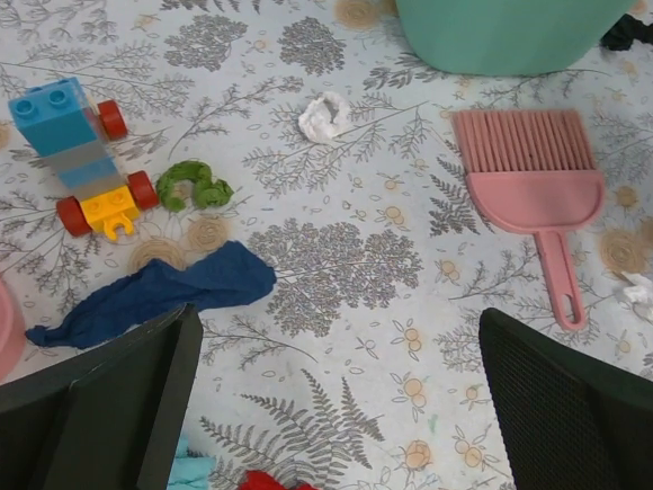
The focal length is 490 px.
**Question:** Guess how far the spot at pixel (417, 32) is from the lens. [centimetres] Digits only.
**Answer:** 41.1

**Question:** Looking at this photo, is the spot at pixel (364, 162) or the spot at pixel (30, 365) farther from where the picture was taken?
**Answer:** spot at pixel (364, 162)

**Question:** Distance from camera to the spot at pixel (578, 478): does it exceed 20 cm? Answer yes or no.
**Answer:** No.

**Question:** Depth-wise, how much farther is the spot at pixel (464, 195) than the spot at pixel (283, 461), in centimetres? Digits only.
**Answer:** 8.3

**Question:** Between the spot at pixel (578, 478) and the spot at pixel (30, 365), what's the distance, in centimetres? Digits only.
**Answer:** 33.0

